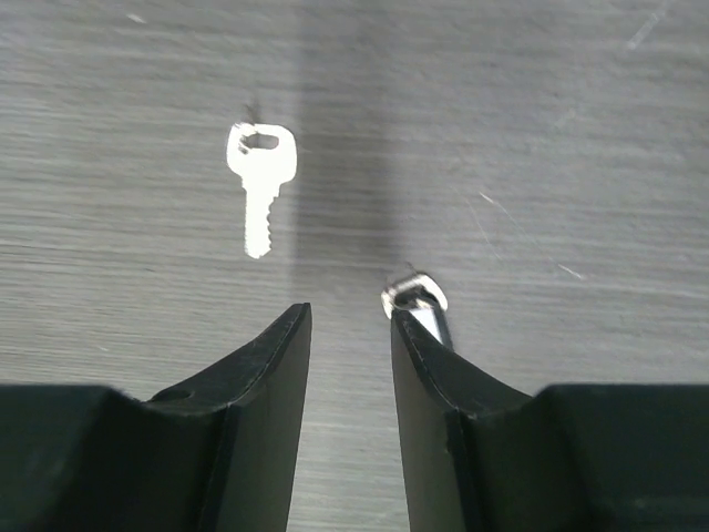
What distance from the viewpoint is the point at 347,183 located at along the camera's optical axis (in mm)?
168

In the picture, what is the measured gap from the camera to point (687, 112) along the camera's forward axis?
0.15 metres

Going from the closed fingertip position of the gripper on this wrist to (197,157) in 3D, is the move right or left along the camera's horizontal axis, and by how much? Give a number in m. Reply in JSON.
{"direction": "left", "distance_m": 0.058}

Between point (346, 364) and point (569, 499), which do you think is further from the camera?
point (346, 364)

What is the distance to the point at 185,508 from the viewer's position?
5.1 centimetres

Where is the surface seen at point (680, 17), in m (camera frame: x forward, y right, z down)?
(0.144, 0.108, -0.083)

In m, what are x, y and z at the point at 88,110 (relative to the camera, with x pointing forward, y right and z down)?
(0.161, -0.100, -0.058)

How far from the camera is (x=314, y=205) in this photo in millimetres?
171

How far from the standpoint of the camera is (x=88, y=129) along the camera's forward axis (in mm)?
163

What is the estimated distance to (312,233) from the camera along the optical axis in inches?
6.91

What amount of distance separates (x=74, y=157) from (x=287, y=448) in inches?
5.61

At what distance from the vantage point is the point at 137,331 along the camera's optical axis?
195mm

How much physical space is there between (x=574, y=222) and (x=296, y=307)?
11.4 cm

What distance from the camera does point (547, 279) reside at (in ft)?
0.59

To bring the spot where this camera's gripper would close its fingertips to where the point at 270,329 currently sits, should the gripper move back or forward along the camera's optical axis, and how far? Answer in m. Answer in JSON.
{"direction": "back", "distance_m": 0.031}

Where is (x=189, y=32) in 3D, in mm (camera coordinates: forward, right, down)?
(150, -58, -81)

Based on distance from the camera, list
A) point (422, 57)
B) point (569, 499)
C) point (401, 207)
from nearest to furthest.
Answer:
point (569, 499), point (422, 57), point (401, 207)

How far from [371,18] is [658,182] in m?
0.12

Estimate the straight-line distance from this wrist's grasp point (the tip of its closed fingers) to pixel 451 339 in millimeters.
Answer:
63

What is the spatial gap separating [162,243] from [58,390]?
0.515 ft

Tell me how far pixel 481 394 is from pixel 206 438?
0.05m

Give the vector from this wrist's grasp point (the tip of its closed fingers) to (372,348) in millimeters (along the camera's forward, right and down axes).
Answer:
(45, 10, 19)

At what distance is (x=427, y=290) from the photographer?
0.18m

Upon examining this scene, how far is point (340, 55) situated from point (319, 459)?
18.5 centimetres

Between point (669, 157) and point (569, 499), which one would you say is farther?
point (669, 157)

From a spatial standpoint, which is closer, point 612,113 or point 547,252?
point 612,113

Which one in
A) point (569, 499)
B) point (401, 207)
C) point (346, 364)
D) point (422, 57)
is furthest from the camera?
point (346, 364)
